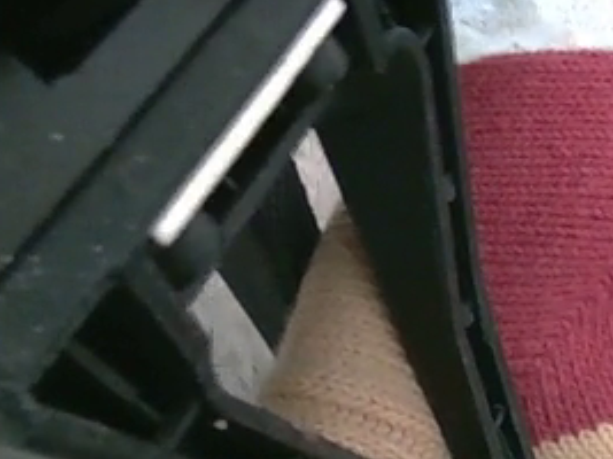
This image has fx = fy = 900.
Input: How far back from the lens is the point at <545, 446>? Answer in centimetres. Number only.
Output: 10.9
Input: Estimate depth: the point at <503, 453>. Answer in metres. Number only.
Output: 0.104
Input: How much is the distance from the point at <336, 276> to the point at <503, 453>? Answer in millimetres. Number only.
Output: 29
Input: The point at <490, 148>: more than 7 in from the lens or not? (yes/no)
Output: no
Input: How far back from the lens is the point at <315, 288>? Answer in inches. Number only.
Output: 4.3
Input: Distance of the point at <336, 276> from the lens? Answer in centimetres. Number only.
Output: 10.8
